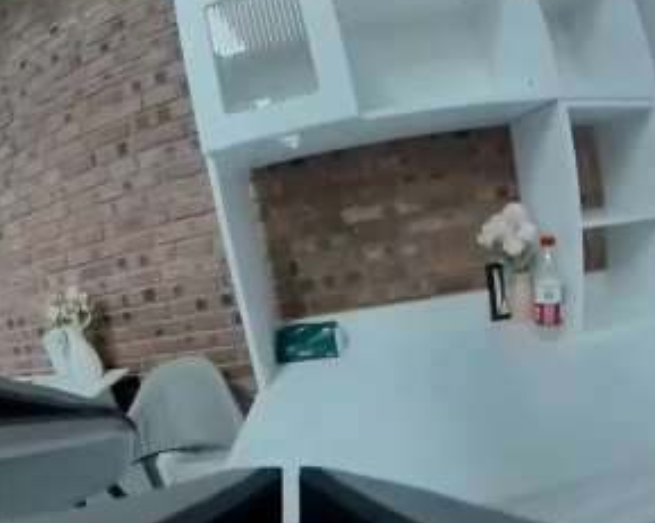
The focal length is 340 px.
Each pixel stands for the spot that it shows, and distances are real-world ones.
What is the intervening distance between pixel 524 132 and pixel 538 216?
0.667ft

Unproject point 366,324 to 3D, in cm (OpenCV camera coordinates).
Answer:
(10.6, 17.1, 91.8)

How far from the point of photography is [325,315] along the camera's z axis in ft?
3.097

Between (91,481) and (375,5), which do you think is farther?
(375,5)

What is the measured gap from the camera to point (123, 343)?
40.32 inches

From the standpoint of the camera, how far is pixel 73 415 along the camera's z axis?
10.1 cm

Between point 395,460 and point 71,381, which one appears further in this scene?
point 71,381

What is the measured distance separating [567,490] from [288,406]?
1.564ft

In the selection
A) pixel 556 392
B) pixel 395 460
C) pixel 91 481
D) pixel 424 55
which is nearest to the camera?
pixel 91 481

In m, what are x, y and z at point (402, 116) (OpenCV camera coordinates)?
(0.148, -0.282, 0.647)

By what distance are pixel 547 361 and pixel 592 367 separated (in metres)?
0.090

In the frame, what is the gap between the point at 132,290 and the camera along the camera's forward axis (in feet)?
3.274

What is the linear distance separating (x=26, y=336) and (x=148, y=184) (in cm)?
83.5

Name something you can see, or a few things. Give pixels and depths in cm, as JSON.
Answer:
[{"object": "green box", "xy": [309, 340], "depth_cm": 82.1}, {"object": "brick wall", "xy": [35, 143], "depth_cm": 92.8}, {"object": "red-capped bottle", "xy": [549, 284], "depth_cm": 68.9}]

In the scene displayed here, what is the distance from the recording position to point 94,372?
92.6 centimetres

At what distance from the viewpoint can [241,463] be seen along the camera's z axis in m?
0.458

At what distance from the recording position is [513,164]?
3.020 ft

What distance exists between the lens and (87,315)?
36.12 inches
